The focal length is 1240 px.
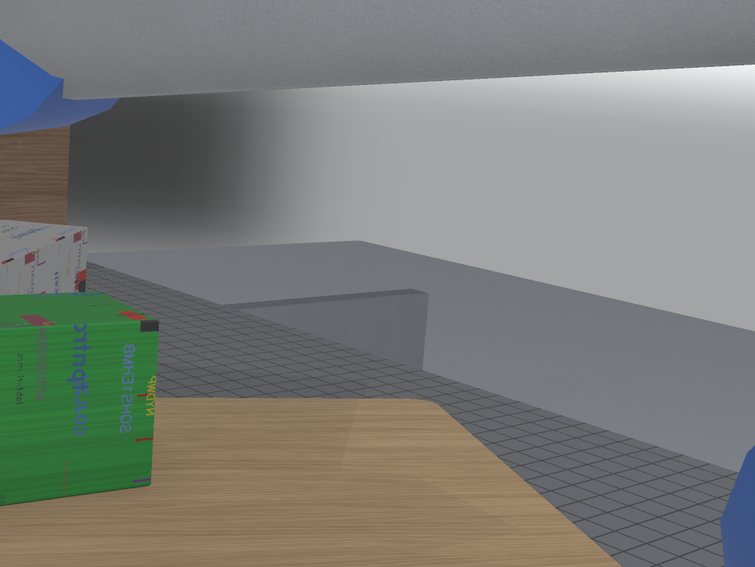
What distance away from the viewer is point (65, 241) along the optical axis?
0.718 m

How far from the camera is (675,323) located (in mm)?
5147

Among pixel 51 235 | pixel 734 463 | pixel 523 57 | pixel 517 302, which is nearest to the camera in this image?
pixel 523 57

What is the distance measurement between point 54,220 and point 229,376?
482 millimetres

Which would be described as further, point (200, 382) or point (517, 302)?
point (517, 302)

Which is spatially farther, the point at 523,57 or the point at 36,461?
the point at 36,461

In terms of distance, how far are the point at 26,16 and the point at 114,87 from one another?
3.0 cm

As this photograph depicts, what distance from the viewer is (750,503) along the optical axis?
10.49 inches

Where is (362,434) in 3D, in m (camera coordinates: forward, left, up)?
(0.675, 0.008, -0.082)

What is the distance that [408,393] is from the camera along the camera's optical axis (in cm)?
77.3

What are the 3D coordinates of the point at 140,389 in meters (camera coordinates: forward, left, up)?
(0.555, 0.106, -0.047)

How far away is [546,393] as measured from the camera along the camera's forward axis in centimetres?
381.0

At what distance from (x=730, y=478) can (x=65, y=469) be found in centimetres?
34.2

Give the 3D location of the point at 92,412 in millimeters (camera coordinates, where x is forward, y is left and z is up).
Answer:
(544, 125, -56)

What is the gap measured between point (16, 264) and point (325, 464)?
189mm

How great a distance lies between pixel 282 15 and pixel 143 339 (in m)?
0.290

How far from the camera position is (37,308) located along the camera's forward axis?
55.8 centimetres

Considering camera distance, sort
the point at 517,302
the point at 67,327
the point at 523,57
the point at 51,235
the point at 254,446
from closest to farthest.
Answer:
the point at 523,57 → the point at 67,327 → the point at 254,446 → the point at 51,235 → the point at 517,302

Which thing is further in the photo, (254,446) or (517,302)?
(517,302)

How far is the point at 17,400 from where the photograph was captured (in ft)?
1.716

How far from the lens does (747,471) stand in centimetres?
27.5

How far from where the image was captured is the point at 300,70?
0.993 ft

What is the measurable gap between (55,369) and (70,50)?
0.224 meters
